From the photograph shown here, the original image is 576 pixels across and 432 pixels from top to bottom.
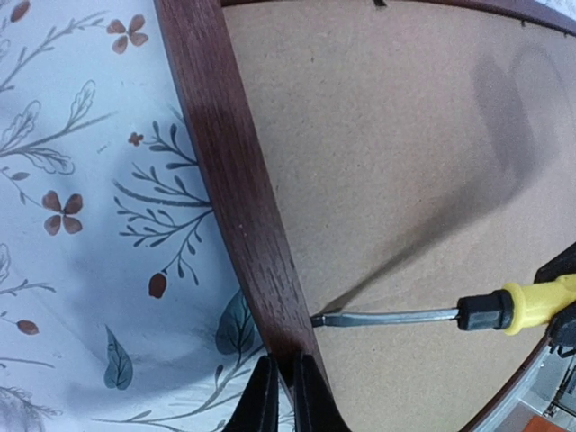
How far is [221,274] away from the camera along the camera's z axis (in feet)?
0.31

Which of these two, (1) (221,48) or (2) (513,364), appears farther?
(2) (513,364)

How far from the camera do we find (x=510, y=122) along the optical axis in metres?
0.13

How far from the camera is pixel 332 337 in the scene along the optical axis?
0.346 ft

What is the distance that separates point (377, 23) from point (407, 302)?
0.11m

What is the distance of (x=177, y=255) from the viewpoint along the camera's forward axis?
8.7cm

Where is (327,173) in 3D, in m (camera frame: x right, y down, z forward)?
(0.013, -0.012, 0.093)

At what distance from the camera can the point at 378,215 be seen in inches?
4.09

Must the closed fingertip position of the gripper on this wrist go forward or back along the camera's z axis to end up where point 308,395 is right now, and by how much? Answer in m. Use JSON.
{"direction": "back", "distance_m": 0.025}

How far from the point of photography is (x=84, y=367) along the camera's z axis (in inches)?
3.13

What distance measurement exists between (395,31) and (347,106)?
3.9 cm

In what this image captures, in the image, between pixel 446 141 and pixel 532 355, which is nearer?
pixel 446 141

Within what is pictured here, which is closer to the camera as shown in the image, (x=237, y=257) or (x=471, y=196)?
(x=237, y=257)

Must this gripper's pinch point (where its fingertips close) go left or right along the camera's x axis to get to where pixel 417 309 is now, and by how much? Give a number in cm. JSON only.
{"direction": "right", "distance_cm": 5.8}

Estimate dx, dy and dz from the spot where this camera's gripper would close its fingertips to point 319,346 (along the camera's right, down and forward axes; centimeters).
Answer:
(1.2, -0.3, 1.0)

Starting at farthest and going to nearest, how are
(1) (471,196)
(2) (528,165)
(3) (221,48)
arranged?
(2) (528,165)
(1) (471,196)
(3) (221,48)

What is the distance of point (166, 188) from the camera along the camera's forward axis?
0.08m

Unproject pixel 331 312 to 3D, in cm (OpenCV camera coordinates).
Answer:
(1.6, 3.5, 10.3)

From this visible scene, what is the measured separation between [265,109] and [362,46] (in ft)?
0.14

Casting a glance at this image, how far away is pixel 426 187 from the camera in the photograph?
111 mm

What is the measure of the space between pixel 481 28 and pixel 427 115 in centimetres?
7.2

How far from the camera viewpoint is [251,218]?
82 mm

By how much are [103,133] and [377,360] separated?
5.22 inches

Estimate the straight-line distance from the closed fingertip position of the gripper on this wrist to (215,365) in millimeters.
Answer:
26

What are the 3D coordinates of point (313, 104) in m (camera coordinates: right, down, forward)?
(0.008, -0.032, 0.088)

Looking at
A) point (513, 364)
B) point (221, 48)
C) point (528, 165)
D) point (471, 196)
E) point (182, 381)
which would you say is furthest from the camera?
point (513, 364)

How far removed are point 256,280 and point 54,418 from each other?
0.333ft
